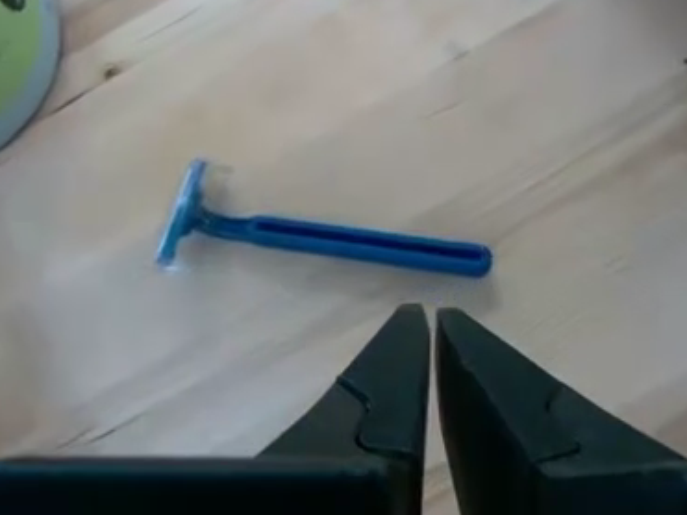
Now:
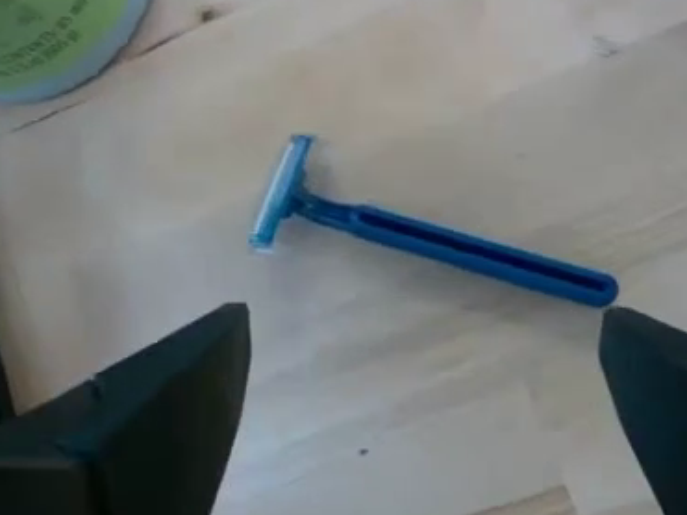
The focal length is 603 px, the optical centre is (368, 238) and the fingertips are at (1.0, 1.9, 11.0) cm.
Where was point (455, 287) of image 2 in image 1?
[353, 277]
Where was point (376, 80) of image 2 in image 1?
[261, 105]
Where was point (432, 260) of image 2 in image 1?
[329, 256]
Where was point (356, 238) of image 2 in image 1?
[257, 246]
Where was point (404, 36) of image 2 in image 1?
[283, 64]
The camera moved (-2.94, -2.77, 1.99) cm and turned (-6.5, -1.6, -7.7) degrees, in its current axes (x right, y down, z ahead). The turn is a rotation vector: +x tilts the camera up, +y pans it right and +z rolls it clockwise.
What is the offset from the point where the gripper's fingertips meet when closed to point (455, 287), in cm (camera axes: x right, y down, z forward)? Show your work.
In image 1: (353, 277)
Lens distortion: small
Without the rotation = (353, 277) rotated by (6.5, 1.6, 7.7) degrees = (369, 207)
Disparity in x = 369 - 455 = -86 px
Pixels from centre = 369 - 368 = 1 px
Depth = (focal length * move right - pixels from centre * move ahead) / disparity = (603 * (-2.94) - 1 * 1.99) / (-86) = (-1772.82 - 1.99) / (-86) = -1774.81 / (-86) = 20.6 cm
Right of the camera = (x - centre x) * depth / focal length = (455 - 368) * 20.6 / 603 = 3.0 cm
Down from the camera = (y - centre y) * depth / focal length = (287 - 238) * 20.6 / 603 = 1.7 cm
Offset = (right, down, depth) - fingertips = (3.0, 1.7, 20.6) - (1.0, 1.9, 11.0) = (2.0, -0.2, 9.6) cm
Between the fingers? no
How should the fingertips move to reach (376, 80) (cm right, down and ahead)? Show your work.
In image 1: (261, 105)
Lens distortion: small
Without the rotation = (261, 105) rotated by (6.5, 1.6, 7.7) degrees = (299, 19)
Disparity in x = 299 - 376 = -77 px
Pixels from centre = 299 - 368 = -69 px
Depth = (focal length * move right - pixels from centre * move ahead) / disparity = (603 * (-2.94) - (-69) * 1.99) / (-77) = (-1772.82 - (-137.31)) / (-77) = -1635.51 / (-77) = 21.2 cm
Right of the camera = (x - centre x) * depth / focal length = (376 - 368) * 21.2 / 603 = 0.3 cm
Down from the camera = (y - centre y) * depth / focal length = (80 - 238) * 21.2 / 603 = -5.6 cm
Offset = (right, down, depth) - fingertips = (0.3, -5.6, 21.2) - (1.0, 1.9, 11.0) = (-0.7, -7.5, 10.2) cm
Between the fingers? no
